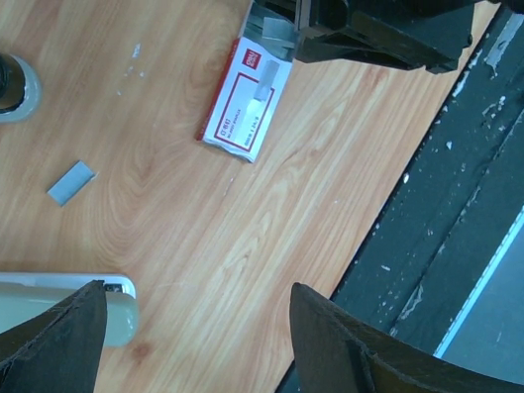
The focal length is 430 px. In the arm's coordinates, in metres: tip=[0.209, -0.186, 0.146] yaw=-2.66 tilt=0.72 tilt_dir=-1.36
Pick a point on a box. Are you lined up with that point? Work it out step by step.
Box: at (259, 64)
Spot straight below the gripper: (149, 225)
Gap right in the image ≈ 0.067 m
Gap up in the image ≈ 0.102 m
Image right, in the arm's axes = (cos(yaw), sin(yaw)) = (cos(-2.66), sin(-2.66)) = (-0.886, -0.463)
Image up, in the arm's axes = (-sin(yaw), cos(yaw)) = (0.463, -0.886)
Move = gap right × image right + gap up × image up = 0.067 × (-0.886, -0.463) + 0.102 × (0.463, -0.886) = (-0.012, -0.121) m
New position = tip + move = (0.209, -0.186) + (-0.012, -0.121) = (0.197, -0.307) m
Distance to move = √((-0.012)² + (-0.121)²) = 0.122 m
Lined up (within 0.02 m)? 0.122 ≥ 0.02, so no
